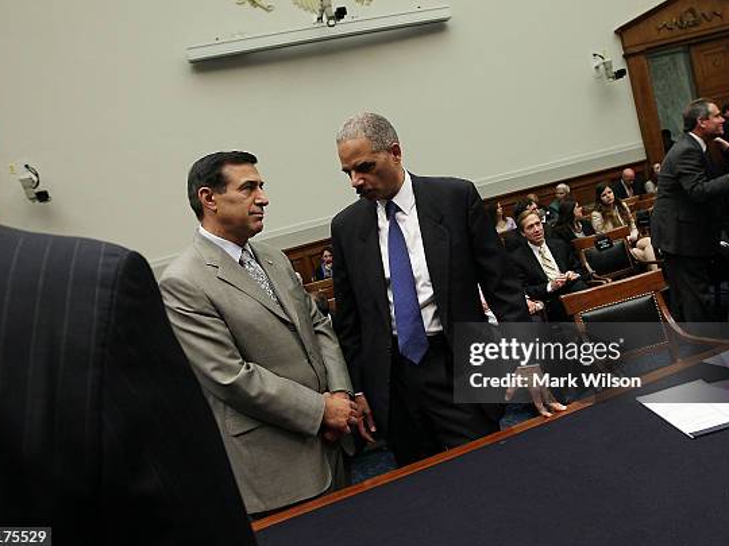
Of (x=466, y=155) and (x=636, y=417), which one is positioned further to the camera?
(x=466, y=155)

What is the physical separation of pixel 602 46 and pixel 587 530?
10224 millimetres

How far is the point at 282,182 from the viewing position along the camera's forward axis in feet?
29.2

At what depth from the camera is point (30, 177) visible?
7.89 metres

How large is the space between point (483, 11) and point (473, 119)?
1.61 meters

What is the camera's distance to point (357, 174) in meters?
2.08

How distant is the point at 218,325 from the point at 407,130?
7819 millimetres

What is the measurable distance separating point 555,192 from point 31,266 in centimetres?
992

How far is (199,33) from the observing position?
847 centimetres

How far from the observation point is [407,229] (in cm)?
215

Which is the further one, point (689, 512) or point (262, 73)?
point (262, 73)

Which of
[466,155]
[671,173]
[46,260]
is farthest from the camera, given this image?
[466,155]

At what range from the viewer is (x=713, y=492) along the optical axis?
121 centimetres

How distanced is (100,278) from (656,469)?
124 cm

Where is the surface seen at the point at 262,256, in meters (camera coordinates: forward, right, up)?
(2.16, -0.34, 0.05)

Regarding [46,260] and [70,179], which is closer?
[46,260]

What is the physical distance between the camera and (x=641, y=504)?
47.9 inches

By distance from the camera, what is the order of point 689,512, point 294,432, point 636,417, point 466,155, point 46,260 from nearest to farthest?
point 46,260 → point 689,512 → point 636,417 → point 294,432 → point 466,155

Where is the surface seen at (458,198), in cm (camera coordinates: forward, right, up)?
(213, 32, 25)

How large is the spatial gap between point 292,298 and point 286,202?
6.96 meters

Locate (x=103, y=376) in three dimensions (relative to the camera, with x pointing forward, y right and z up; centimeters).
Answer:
(49, -20, -8)

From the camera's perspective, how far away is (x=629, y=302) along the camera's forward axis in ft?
8.83

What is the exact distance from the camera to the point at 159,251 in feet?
27.8
